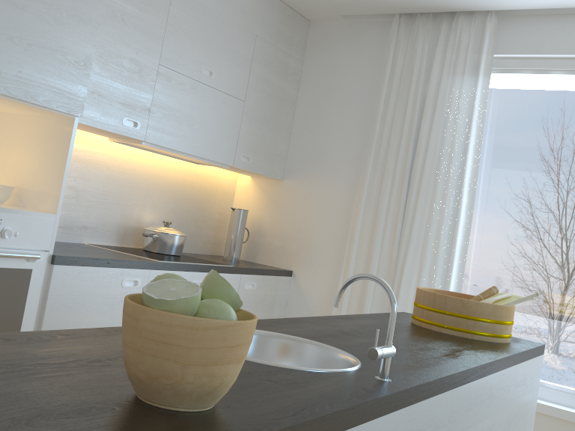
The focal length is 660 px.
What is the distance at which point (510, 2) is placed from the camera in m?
3.73

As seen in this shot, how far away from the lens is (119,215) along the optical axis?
12.8ft

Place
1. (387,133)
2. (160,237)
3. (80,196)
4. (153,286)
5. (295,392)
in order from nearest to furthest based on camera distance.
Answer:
(153,286), (295,392), (80,196), (160,237), (387,133)

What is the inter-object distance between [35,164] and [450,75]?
246 centimetres

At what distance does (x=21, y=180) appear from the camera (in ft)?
9.68

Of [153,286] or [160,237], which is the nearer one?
[153,286]

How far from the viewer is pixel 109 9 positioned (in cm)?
311

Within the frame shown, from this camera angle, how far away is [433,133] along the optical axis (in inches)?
158

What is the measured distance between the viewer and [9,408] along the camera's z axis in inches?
33.4

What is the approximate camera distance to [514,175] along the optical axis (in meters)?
3.92

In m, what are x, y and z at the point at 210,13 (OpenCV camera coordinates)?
(-0.44, -1.16, 3.73)

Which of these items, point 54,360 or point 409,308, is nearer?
point 54,360

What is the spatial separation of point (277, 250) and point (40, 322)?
204 cm

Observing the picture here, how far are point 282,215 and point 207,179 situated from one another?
1.88ft

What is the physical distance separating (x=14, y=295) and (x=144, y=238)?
1.30 m

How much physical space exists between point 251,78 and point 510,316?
7.60 feet

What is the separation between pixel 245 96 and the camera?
4.13 metres

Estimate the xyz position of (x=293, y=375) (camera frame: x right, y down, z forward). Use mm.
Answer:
(11, 315, 1328)

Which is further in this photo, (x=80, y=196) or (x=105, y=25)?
(x=80, y=196)

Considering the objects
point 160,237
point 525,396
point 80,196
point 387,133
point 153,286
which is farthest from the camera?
point 387,133

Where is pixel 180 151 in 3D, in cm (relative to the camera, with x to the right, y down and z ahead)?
(-60, -36, 369)

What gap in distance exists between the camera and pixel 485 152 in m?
4.02

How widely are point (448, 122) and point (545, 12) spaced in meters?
0.83
